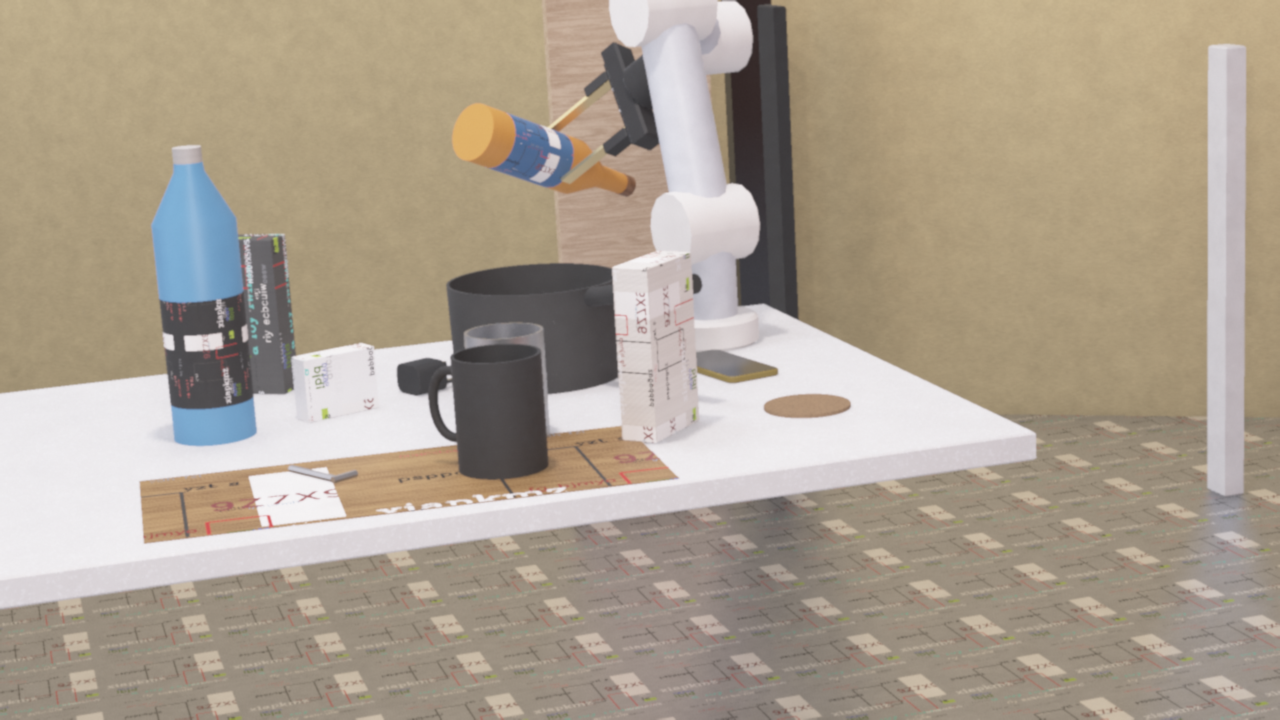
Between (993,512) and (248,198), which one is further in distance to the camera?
(248,198)

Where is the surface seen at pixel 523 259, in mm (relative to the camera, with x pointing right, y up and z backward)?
(-313, 270, -5779)

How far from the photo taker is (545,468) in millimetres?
2101

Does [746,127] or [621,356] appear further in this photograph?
[746,127]

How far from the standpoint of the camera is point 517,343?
218.0 centimetres

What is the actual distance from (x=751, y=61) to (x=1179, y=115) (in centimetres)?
106.7

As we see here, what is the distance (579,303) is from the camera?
2.402m

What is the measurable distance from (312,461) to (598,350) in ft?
1.304

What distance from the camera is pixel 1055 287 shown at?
5421 mm

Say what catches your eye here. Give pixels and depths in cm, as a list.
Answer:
- box [335, 382]: 235.6 cm
- mug [495, 410]: 205.8 cm

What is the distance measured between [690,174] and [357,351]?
1.546 ft

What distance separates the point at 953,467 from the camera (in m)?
2.119

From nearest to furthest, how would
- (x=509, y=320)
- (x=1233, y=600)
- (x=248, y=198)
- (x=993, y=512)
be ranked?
1. (x=509, y=320)
2. (x=1233, y=600)
3. (x=993, y=512)
4. (x=248, y=198)

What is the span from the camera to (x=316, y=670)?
3.980 meters

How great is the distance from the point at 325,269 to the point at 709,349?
350.5 cm

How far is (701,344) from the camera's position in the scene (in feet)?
8.443

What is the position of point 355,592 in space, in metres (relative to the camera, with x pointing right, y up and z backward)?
(-0.583, -0.477, -4.412)

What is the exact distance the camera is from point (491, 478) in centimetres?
207.3
